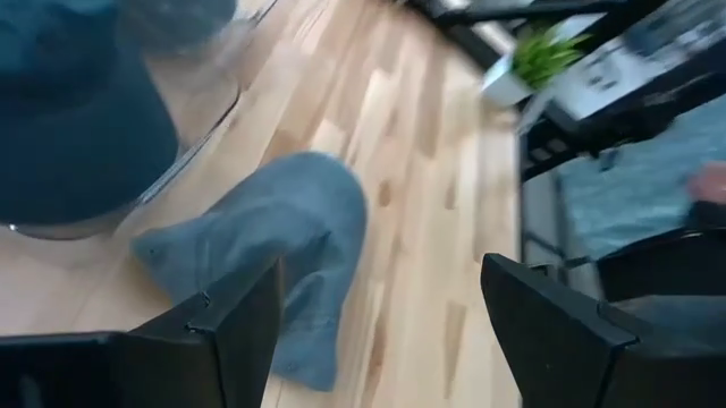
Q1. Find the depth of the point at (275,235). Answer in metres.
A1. about 0.287 m

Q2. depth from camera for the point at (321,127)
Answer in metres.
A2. about 0.449 m

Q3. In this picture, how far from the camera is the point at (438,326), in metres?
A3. about 0.435 m

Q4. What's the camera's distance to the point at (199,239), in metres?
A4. about 0.257 m

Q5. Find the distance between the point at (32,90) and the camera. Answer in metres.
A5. about 0.196 m

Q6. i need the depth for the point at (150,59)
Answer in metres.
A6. about 0.357 m

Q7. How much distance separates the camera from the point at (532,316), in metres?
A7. about 0.083 m

